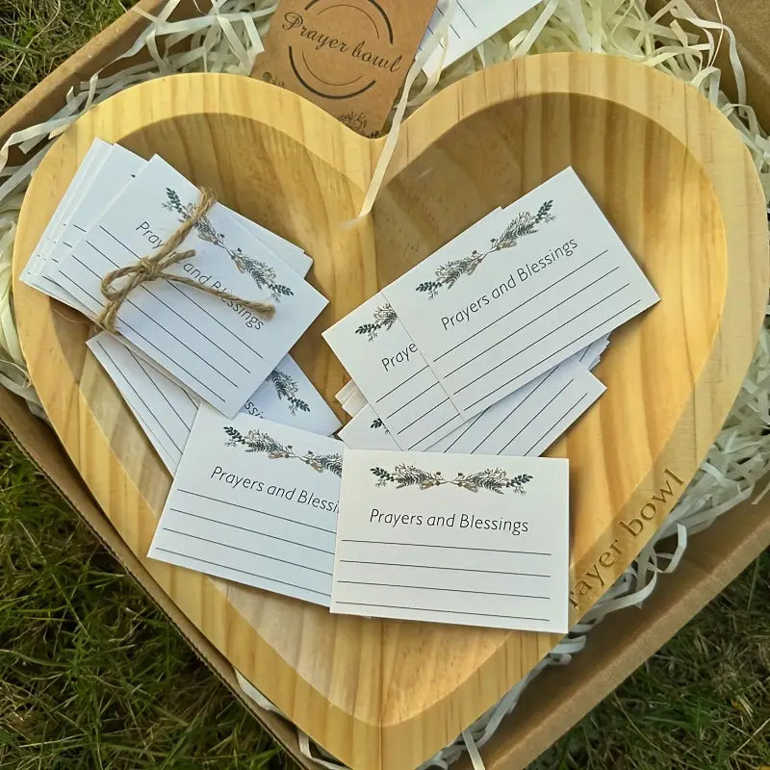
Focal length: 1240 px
Question: Longest visible extent of the twine bow in cm? Reply in plain English.
Answer: Looks like 5.8 cm.

Question: please estimate depth for the twine bow
Give it in cm. Reply in plain English.
Answer: It's about 43.1 cm away.

